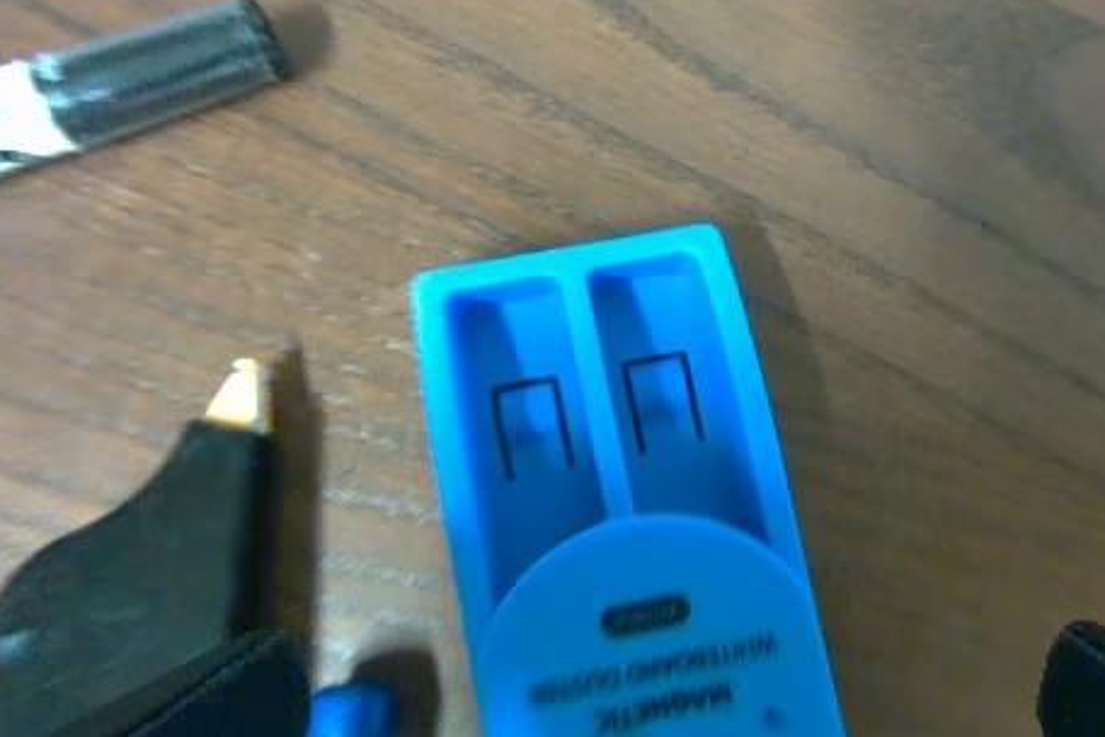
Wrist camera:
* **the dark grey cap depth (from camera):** 13.4 cm.
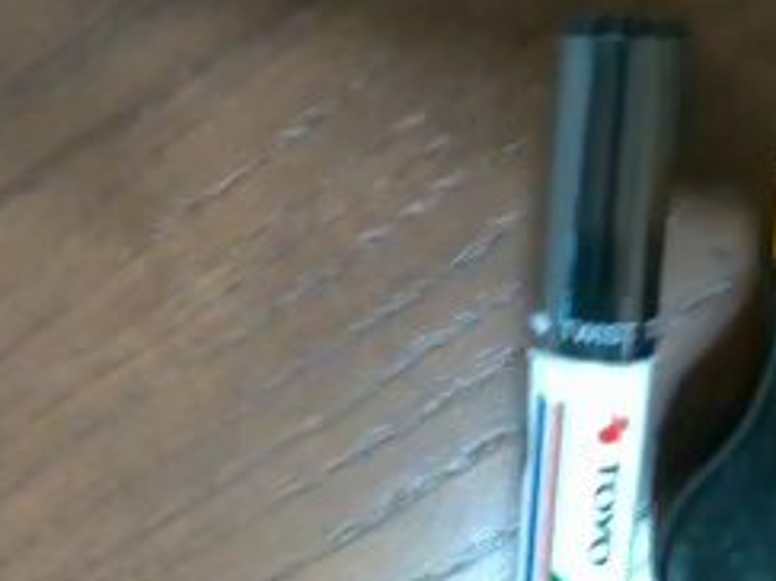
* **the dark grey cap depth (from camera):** 11.0 cm.
